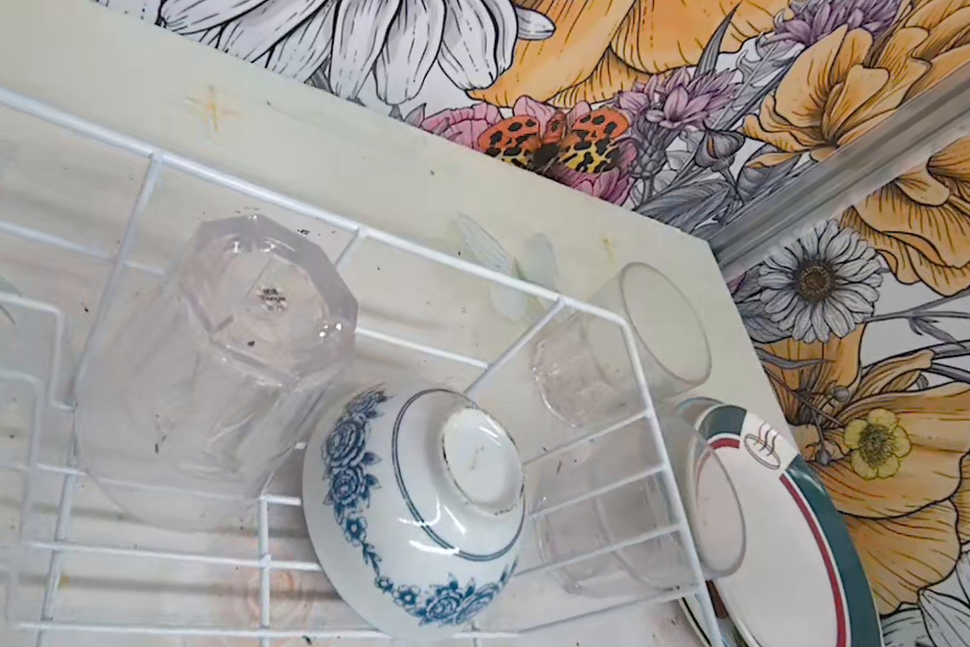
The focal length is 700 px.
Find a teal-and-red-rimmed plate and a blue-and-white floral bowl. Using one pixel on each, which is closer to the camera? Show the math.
Teal-and-red-rimmed plate: pixel (801, 603), depth ≈ 49.8 cm
Blue-and-white floral bowl: pixel (410, 463), depth ≈ 29.5 cm
Compare the depths: 29.5 < 49.8
Answer: blue-and-white floral bowl
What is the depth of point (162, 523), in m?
0.296
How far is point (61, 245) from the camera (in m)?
0.325
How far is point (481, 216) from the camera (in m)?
0.548
